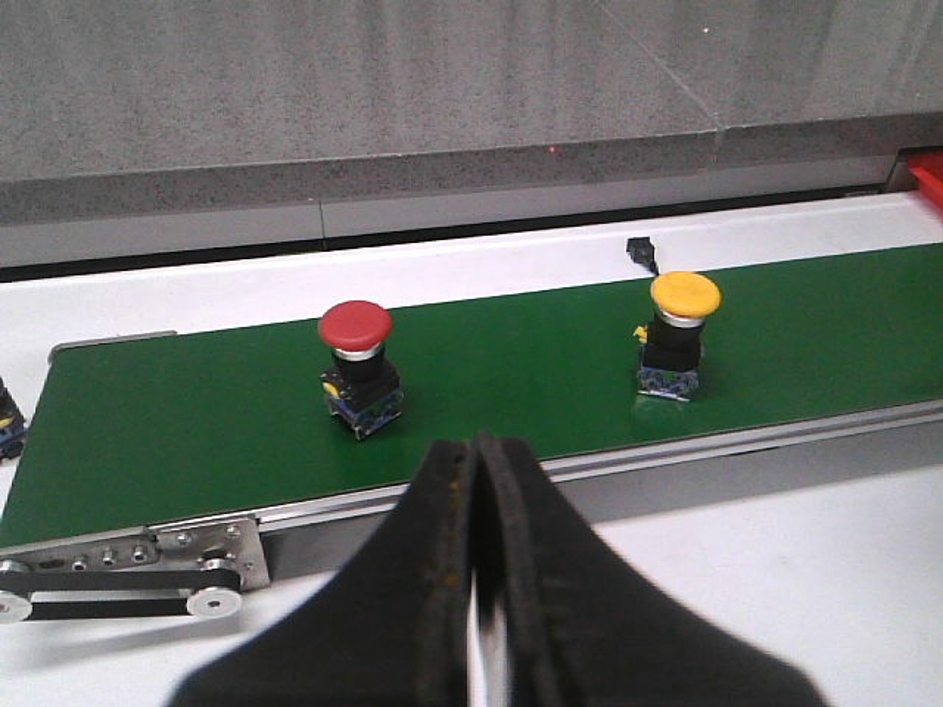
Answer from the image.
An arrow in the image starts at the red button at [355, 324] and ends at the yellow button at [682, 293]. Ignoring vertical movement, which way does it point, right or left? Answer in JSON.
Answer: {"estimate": "right"}
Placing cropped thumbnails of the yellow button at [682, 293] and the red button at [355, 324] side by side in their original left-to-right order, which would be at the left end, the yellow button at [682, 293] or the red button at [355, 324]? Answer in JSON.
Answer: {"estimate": "the red button"}
